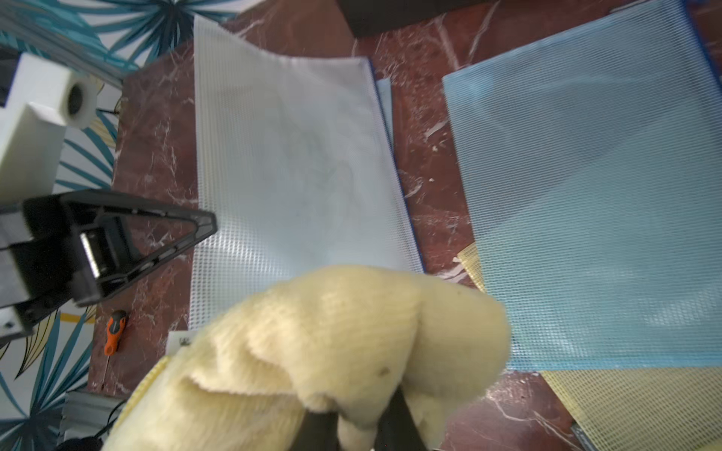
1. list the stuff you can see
A bunched cloth, several mesh zip pouches, a screwdriver, a black and white robot arm or gripper part, a marbled surface and leaf-patterned fabric.
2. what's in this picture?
A wrist-camera view of a pale yellow cloth held up close over a reddish-brown marbled surface with mesh pouches on it and a robot gripper part at the left.
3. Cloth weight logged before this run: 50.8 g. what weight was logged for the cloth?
The logged cloth weight is 50.8 g.
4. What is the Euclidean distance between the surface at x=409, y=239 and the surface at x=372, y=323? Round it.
Roughly 0.27 m.
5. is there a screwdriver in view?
Yes, there's one with an orange handle at the lower left.
